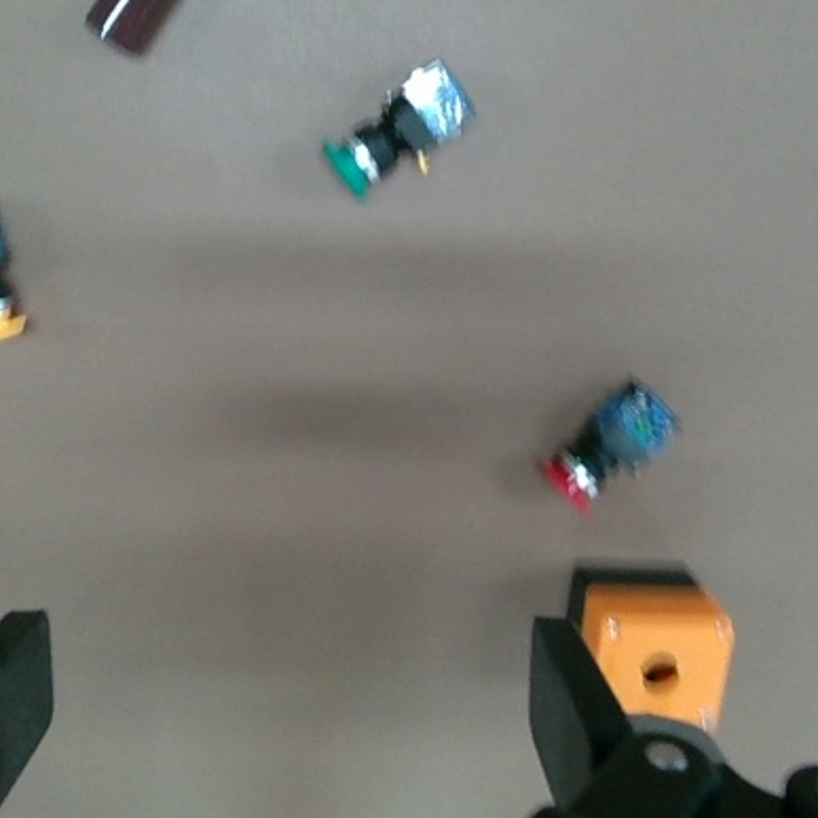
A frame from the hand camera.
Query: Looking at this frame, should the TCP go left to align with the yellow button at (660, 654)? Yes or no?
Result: No.
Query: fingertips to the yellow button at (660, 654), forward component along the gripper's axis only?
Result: 291 millimetres.
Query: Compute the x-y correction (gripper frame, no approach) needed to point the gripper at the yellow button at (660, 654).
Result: 193 millimetres right; 160 millimetres down.
